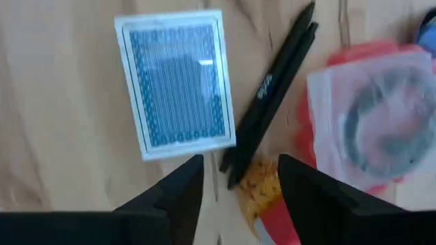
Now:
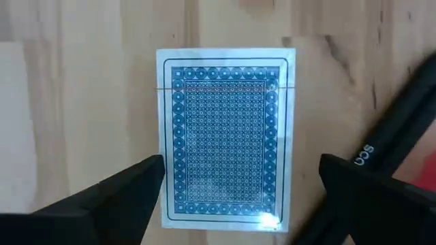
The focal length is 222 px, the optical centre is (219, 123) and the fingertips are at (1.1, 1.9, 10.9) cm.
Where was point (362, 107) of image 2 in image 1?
[263, 48]
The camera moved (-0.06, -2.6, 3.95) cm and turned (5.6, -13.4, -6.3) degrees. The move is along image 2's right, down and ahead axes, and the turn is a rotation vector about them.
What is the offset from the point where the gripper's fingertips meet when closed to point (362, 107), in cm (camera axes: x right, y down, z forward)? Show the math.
In image 1: (263, 48)
Lens distortion: small
Without the rotation = (263, 48) rotated by (-5.6, 13.4, 6.3) degrees = (326, 75)
Parallax in x = 326 - 362 = -36 px
Pixels from centre = 326 - 219 = 107 px
Depth = (focal length · move right - pixels from centre · move ahead) / parallax = (222 · (-0.06) - 107 · 3.95) / (-36) = (-13.32 - 422.65) / (-36) = -435.97 / (-36) = 12.1 cm
Right of the camera = (x - centre x) · depth / focal length = (362 - 219) · 12.1 / 222 = 7.8 cm
Down from the camera = (y - centre y) · depth / focal length = (107 - 123) · 12.1 / 222 = -0.9 cm
Offset = (right, down, depth) - fingertips = (7.8, -0.9, 12.1) - (1.1, 1.9, 10.9) = (6.7, -2.8, 1.2) cm
Between the fingers? no
